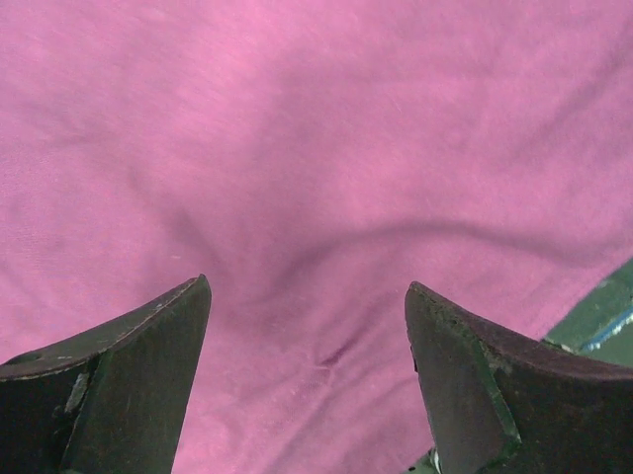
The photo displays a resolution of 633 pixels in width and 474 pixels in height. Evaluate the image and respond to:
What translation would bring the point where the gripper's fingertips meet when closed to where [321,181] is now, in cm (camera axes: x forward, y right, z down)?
(4.3, 0.8, -4.8)

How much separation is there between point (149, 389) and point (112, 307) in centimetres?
14.3

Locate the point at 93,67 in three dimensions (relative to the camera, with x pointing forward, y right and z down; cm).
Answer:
(16.1, -9.1, -7.2)

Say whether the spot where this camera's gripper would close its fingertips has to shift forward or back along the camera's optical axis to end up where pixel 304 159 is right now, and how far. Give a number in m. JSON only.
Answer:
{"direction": "forward", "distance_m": 0.037}

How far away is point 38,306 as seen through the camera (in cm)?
21.5

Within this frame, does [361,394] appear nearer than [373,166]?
No

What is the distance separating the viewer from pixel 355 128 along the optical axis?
0.596 feet

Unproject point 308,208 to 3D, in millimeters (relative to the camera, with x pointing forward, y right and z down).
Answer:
(199, -1, -16)

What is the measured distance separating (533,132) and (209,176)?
16.0 cm

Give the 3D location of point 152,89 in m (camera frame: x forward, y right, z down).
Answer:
(0.167, -0.068, -0.065)

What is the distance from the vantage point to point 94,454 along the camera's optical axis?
0.073m

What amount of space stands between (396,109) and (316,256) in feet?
0.280

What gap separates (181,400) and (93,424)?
0.168 ft

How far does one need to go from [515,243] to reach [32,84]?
0.818ft

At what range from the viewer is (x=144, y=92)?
167mm

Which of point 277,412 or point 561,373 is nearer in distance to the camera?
point 561,373

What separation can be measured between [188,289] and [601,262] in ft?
0.770

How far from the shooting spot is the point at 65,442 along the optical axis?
65mm

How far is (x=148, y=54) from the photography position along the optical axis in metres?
0.160

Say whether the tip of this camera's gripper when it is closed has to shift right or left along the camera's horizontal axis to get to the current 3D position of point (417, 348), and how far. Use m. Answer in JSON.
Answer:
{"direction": "right", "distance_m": 0.039}

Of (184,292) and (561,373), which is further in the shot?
(184,292)

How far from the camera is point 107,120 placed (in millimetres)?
171

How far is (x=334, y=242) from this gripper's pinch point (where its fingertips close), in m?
0.065

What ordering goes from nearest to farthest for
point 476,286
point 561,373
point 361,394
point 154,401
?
point 561,373 → point 154,401 → point 476,286 → point 361,394

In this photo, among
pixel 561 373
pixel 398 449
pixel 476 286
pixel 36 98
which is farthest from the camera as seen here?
pixel 398 449

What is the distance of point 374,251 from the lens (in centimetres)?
21.4

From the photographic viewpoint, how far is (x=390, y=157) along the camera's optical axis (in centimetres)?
18.9
